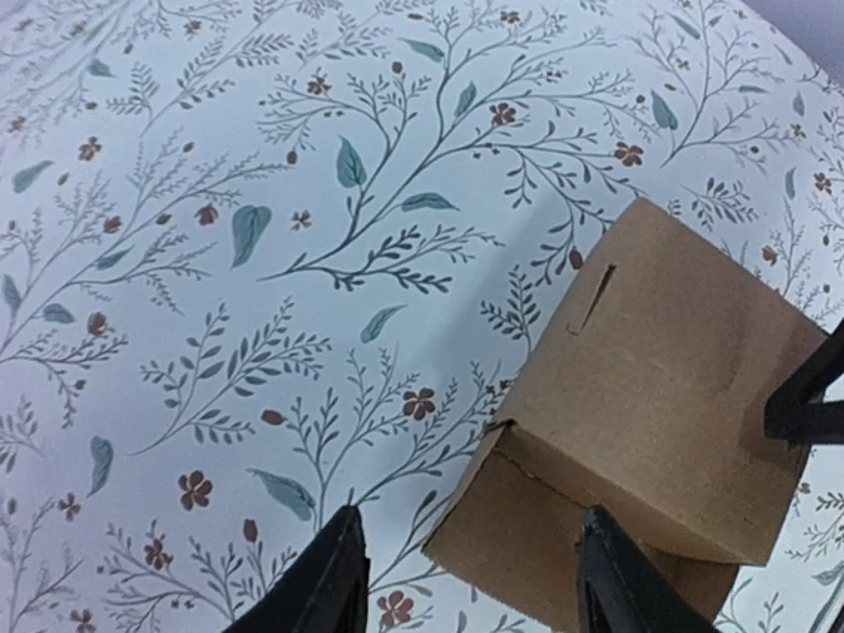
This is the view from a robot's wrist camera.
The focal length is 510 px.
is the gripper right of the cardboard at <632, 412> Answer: No
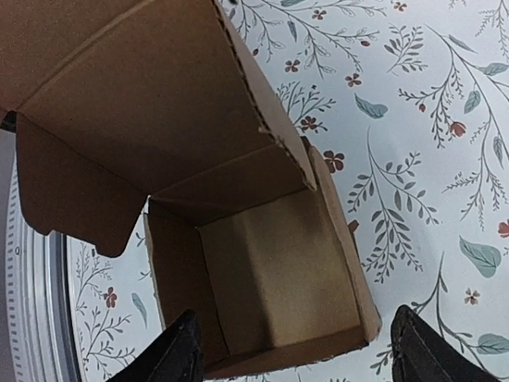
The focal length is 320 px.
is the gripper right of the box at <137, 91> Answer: Yes
